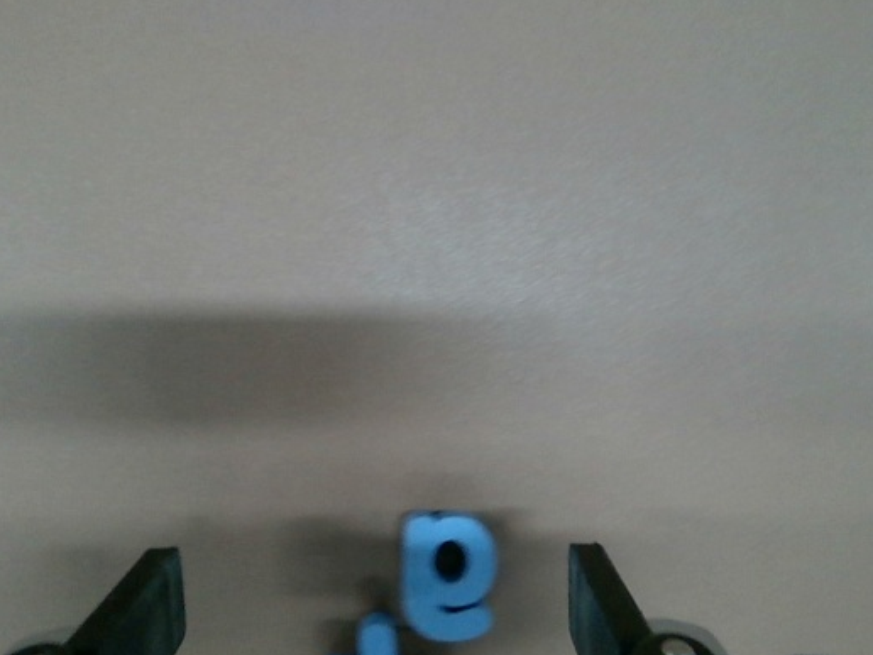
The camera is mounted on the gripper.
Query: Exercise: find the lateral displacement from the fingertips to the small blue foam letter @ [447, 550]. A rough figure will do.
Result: Right 2 cm
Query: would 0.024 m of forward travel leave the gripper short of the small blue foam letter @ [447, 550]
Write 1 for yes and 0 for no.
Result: 0
